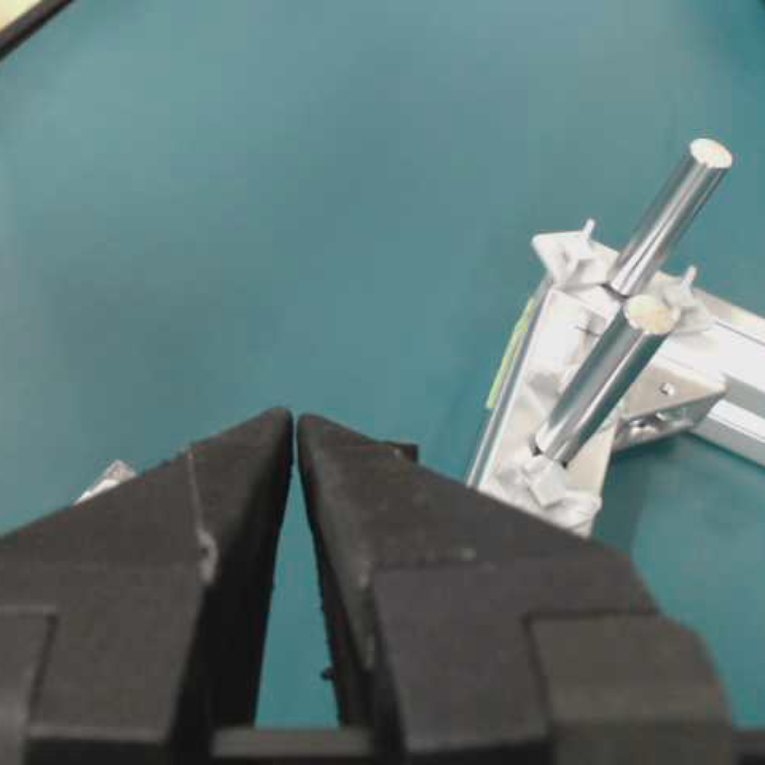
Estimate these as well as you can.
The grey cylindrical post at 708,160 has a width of 1 centimetre.
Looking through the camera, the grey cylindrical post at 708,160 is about 25 centimetres away.
